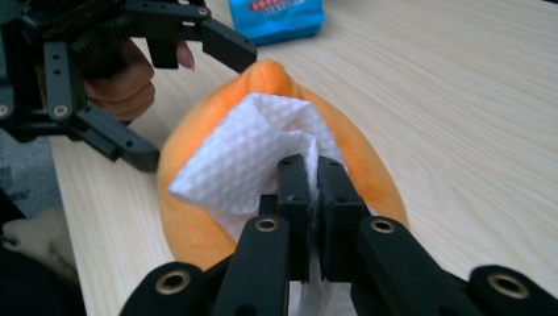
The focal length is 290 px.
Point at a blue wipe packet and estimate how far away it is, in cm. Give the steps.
Pixel: (271, 21)
Edge pixels: (233, 22), (323, 22)
Size in pixels = 323 - 233 = 90 px
Physical size ≈ 10.9 cm
Depth = focal length · physical size / size in pixels = 290 · 10.9 / 90 = 35.1 cm
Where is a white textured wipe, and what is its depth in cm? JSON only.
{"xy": [237, 167], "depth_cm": 9.1}
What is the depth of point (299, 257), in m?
0.076
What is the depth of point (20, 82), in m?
0.143
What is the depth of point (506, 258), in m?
0.179
